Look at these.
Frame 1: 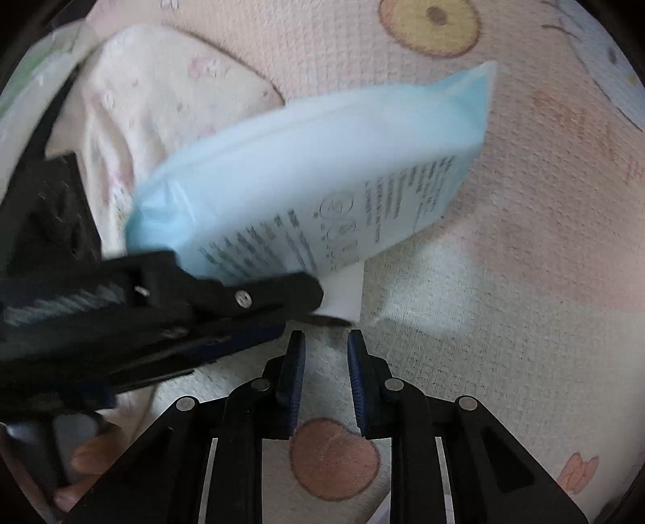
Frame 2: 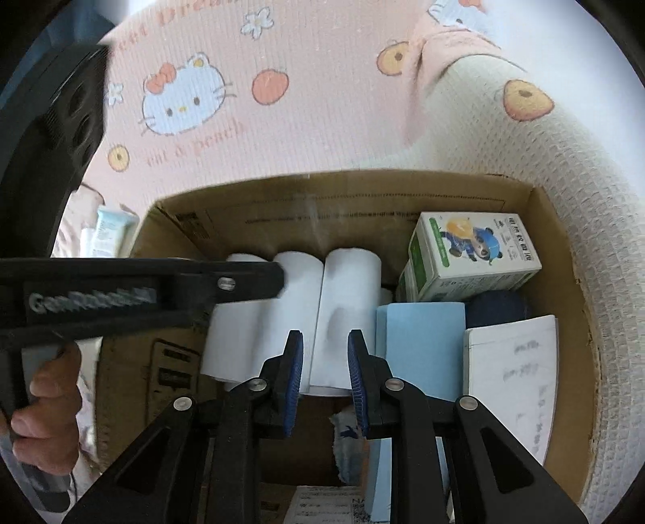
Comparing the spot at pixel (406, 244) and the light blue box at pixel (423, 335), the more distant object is the spot at pixel (406, 244).
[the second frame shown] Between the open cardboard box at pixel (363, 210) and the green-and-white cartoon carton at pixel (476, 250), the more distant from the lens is the open cardboard box.
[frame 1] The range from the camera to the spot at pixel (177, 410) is 2.5 in.
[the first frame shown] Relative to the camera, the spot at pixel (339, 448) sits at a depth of 4.6 in.
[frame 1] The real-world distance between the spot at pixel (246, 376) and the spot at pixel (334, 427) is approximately 2.5 in.
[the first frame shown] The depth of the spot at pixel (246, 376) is 5.6 in.
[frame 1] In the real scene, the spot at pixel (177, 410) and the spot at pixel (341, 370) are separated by 3.7 in, point to point.
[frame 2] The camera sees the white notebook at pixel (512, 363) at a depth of 4.8 in.
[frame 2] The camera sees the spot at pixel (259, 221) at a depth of 7.6 in.
